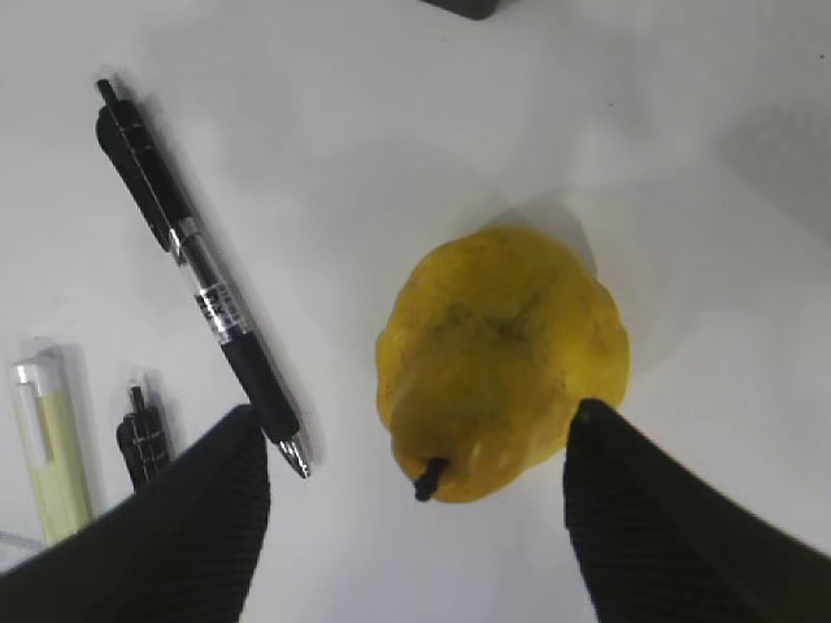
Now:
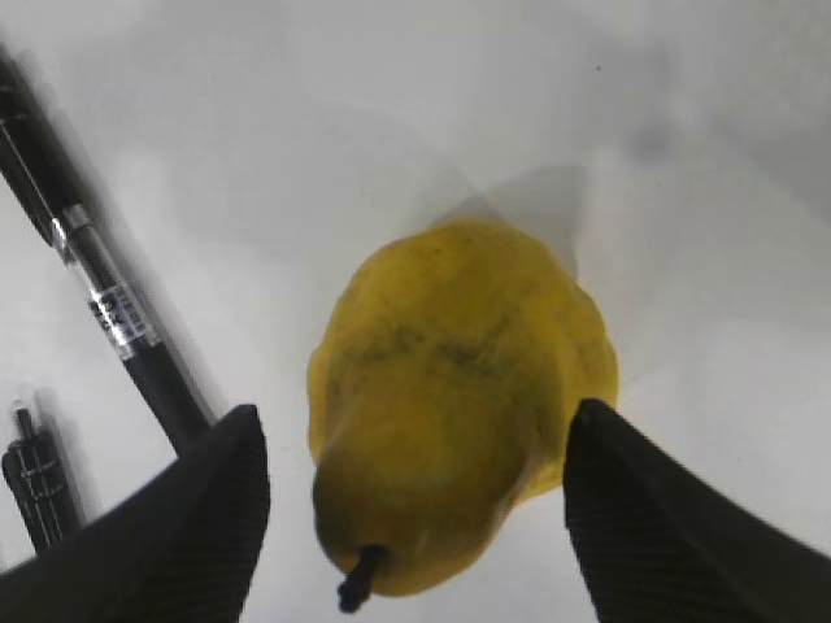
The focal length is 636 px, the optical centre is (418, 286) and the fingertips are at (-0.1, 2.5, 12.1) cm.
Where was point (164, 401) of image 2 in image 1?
[253, 381]
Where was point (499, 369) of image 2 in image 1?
[531, 335]
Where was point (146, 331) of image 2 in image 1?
[240, 321]
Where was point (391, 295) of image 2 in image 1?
[445, 282]
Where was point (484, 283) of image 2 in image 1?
[519, 271]
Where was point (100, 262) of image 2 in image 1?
[205, 264]
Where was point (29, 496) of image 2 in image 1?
[138, 459]
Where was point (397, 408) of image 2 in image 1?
[453, 361]
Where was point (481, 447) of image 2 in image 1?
[517, 392]
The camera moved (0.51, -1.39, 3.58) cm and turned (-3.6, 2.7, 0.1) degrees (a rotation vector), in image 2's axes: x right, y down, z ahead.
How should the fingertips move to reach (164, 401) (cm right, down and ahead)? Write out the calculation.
In image 1: (253, 381)
Lens distortion: small
With the camera's turn undone = (253, 381) rotated by (3.6, -2.7, -0.1) degrees = (222, 342)
Shift in y = 342 - 401 = -59 px
Pixels from centre = 342 - 286 = 56 px
Depth = (focal length × move down - pixels from centre × move ahead) / shift = (636 × (-1.39) - 56 × 3.58) / (-59) = (-884.04 - 200.48) / (-59) = -1084.52 / (-59) = 18.4 cm
Right of the camera = (x - centre x) × depth / focal length = (164 - 418) × 18.4 / 636 = -7.3 cm
Down from the camera = (y - centre y) × depth / focal length = (401 - 286) × 18.4 / 636 = 3.3 cm
From the fingertips = (right, down, depth) - fingertips = (-7.3, 3.3, 18.4) - (-0.1, 2.5, 12.1) = (-7.2, 0.8, 6.3) cm
Would closing now pinch that exact spot? no
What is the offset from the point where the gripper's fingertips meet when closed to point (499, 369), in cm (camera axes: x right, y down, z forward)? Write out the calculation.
In image 1: (531, 335)
Lens distortion: small
With the camera's turn undone = (531, 335) rotated by (3.6, -2.7, -0.1) degrees = (500, 295)
Shift in y = 295 - 369 = -74 px
Pixels from centre = 295 - 286 = 9 px
Depth = (focal length × move down - pixels from centre × move ahead) / shift = (636 × (-1.39) - 9 × 3.58) / (-74) = (-884.04 - 32.22) / (-74) = -916.26 / (-74) = 12.4 cm
Right of the camera = (x - centre x) × depth / focal length = (499 - 418) × 12.4 / 636 = 1.6 cm
Down from the camera = (y - centre y) × depth / focal length = (369 - 286) × 12.4 / 636 = 1.6 cm
From the fingertips = (right, down, depth) - fingertips = (1.6, 1.6, 12.4) - (-0.1, 2.5, 12.1) = (1.7, -0.9, 0.3) cm
Would closing now pinch that exact spot? maybe
